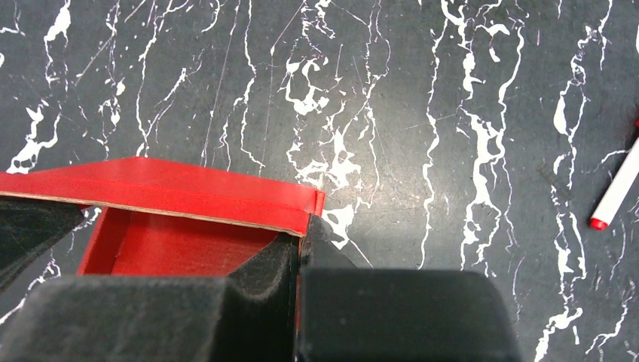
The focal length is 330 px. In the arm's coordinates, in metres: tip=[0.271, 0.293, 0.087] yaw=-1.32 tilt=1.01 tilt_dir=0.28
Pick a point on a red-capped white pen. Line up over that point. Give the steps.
Red-capped white pen: pixel (609, 205)
Going straight down, the gripper lands at: (311, 225)
Error right in the picture ≈ 0.200 m
Error up in the picture ≈ 0.012 m
Picture right, in the arm's axes = (cos(yaw), sin(yaw)) = (cos(-1.32), sin(-1.32)) = (0.248, -0.969)
Picture up, in the arm's axes = (-sin(yaw), cos(yaw)) = (0.969, 0.248)
Move = error right · picture right + error up · picture up = 0.200 · (0.248, -0.969) + 0.012 · (0.969, 0.248) = (0.061, -0.191) m
Target = tip + move = (0.271, 0.293) + (0.061, -0.191) = (0.332, 0.102) m
Distance to move = √(0.061² + (-0.191)²) = 0.201 m
Lined up to begin with (within 0.02 m)? 0.201 ≥ 0.02, so no
